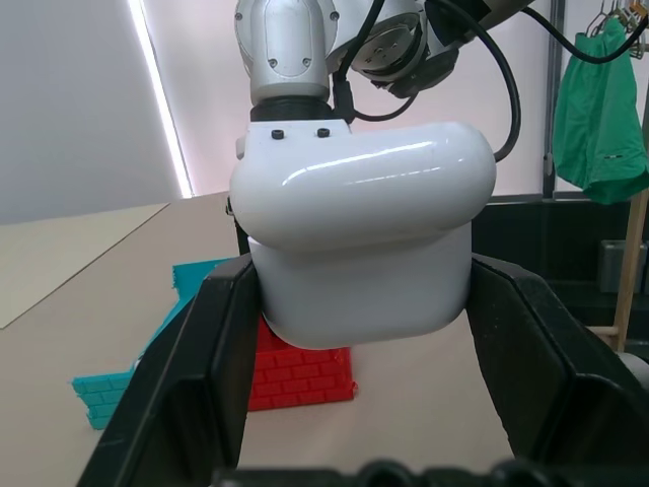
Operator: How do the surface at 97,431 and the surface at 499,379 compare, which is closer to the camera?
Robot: surface at 499,379
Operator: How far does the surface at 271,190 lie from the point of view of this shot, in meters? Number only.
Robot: 0.073
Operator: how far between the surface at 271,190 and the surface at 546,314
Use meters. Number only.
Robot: 0.053
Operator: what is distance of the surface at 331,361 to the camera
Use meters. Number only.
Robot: 0.201
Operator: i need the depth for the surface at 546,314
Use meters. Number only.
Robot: 0.067
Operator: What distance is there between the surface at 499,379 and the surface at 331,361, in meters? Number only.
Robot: 0.132
